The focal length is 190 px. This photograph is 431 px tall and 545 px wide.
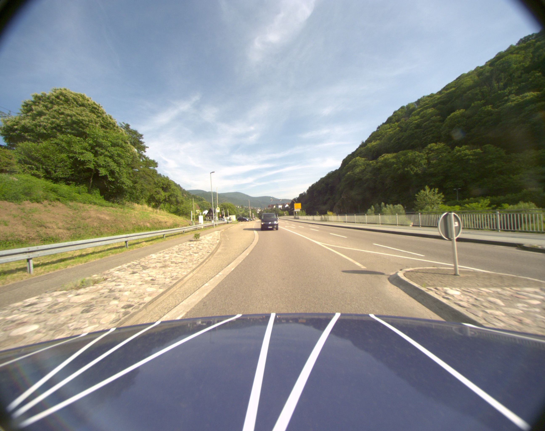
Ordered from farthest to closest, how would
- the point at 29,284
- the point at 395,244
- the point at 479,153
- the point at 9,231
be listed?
the point at 479,153
the point at 9,231
the point at 395,244
the point at 29,284

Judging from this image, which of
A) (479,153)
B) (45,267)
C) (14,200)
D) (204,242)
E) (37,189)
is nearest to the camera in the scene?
(45,267)

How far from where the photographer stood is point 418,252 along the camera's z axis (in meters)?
8.03

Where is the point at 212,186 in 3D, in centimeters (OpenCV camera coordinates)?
(-902, -448, 2808)

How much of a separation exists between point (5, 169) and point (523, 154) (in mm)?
125757

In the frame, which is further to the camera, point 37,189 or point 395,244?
point 37,189

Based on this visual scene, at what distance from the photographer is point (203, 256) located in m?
7.90

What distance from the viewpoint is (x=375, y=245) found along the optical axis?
9.95 meters

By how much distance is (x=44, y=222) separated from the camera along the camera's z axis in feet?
52.3

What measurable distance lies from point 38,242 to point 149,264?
1556 cm

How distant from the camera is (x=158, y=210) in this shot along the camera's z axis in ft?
124

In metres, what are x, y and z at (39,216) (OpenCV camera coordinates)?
(-19.84, -0.14, 16.18)

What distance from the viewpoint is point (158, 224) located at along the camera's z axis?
2990 centimetres

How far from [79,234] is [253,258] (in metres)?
19.8

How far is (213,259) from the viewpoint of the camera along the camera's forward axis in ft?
25.1

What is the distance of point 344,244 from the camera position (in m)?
10.3

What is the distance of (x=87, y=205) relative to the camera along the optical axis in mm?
21800

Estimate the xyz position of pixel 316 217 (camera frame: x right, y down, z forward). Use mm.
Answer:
(9200, -52, 40529)

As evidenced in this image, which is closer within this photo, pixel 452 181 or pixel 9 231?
pixel 9 231

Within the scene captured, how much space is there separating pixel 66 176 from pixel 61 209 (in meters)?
7.86

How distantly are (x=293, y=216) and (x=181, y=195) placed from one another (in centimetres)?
3903

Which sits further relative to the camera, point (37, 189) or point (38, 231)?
point (37, 189)

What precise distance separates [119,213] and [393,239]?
30.9 meters
